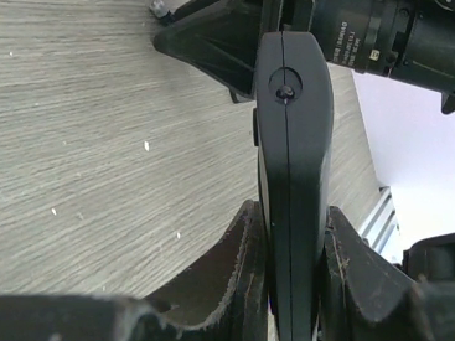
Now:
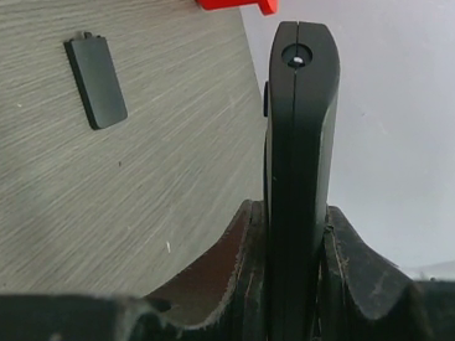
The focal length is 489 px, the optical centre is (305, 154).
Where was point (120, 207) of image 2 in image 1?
[250, 164]
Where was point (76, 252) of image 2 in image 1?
[220, 182]
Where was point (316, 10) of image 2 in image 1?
hidden
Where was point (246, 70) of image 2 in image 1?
[349, 92]
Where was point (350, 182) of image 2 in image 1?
[446, 202]
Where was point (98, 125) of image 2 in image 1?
[237, 99]
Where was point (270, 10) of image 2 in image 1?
hidden
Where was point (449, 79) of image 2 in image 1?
out of view
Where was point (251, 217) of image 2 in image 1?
on the gripper
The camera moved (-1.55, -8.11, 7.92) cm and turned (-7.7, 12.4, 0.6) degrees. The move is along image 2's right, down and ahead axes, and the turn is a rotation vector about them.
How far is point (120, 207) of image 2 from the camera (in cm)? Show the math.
Same point in image 1: (250, 164)
Lens distortion: small
Corrected for the turn = (250, 164) rotated by (7.7, -12.4, -0.6) degrees = (137, 98)
Parallax in y = 98 - 207 = -109 px
Pixels from centre = 98 - 154 = -56 px
Depth = (focal length * move down - pixels from centre * move ahead) / parallax = (489 * (-8.11) - (-56) * 7.92) / (-109) = (-3965.79 - (-443.52)) / (-109) = -3522.27 / (-109) = 32.3 cm
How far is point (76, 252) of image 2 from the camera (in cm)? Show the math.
Same point in image 1: (220, 182)
Lens distortion: small
Corrected for the turn = (220, 182) rotated by (7.7, -12.4, -0.6) degrees = (104, 117)
Parallax in y = 117 - 252 = -135 px
Pixels from centre = 117 - 154 = -37 px
Depth = (focal length * move down - pixels from centre * move ahead) / parallax = (489 * (-8.11) - (-37) * 7.92) / (-135) = (-3965.79 - (-293.04)) / (-135) = -3672.75 / (-135) = 27.2 cm
